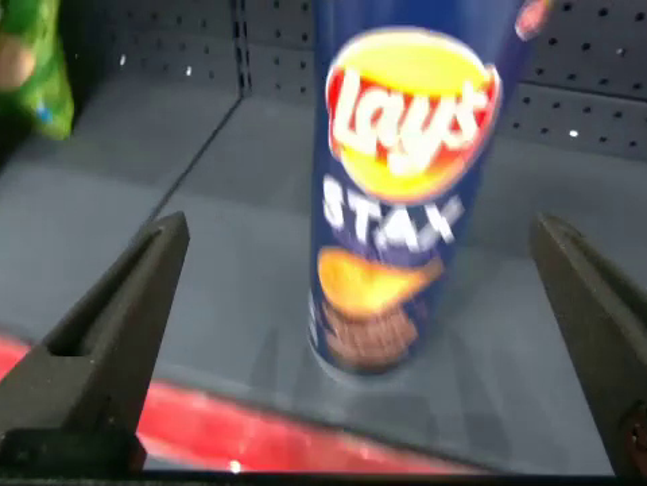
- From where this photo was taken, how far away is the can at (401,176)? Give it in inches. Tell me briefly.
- The estimated depth of the can at (401,176) from the camera is 5.1 inches.
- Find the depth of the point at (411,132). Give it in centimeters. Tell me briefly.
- The point at (411,132) sits 11.9 centimeters from the camera.
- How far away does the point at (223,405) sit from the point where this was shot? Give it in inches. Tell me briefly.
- In this image, the depth of the point at (223,405) is roughly 8.7 inches.
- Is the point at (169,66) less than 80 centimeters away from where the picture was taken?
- yep
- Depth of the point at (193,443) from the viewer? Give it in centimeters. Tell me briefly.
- The distance between the lens and the point at (193,443) is 21.6 centimeters.
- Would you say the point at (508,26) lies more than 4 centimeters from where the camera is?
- yep
